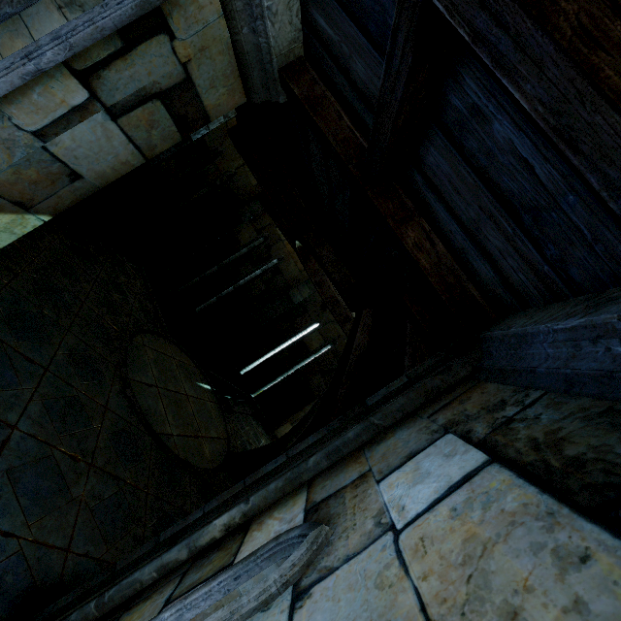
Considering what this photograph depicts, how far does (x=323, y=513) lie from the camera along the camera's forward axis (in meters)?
1.54

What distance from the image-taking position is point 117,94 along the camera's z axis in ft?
8.02

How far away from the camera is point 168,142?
121 inches

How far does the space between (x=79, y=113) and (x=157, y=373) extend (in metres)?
5.02

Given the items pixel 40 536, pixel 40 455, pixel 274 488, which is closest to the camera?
pixel 274 488

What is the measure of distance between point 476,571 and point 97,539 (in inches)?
161

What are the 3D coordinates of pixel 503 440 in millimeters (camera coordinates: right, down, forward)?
(751, 505, 1211)

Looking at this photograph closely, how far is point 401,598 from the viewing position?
822mm

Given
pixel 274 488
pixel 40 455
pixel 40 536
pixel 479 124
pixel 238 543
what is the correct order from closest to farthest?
pixel 479 124 → pixel 238 543 → pixel 274 488 → pixel 40 536 → pixel 40 455

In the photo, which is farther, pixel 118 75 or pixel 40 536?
pixel 40 536

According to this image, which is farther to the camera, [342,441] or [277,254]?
[277,254]

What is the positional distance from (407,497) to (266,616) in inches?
25.4

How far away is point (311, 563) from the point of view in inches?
47.5

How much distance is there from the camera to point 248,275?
1064 centimetres

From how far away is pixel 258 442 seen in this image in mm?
9297

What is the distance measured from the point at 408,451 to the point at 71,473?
3.81 meters

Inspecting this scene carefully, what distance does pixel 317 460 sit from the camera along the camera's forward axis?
212cm

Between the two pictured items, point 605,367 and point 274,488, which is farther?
point 274,488

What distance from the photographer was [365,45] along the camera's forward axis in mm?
2037

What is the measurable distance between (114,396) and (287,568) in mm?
4677

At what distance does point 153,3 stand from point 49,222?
533 cm

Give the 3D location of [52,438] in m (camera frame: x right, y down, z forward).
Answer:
(-2.90, 1.44, 3.49)

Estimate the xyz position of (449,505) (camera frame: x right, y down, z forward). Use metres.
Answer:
(0.47, 0.66, 1.05)
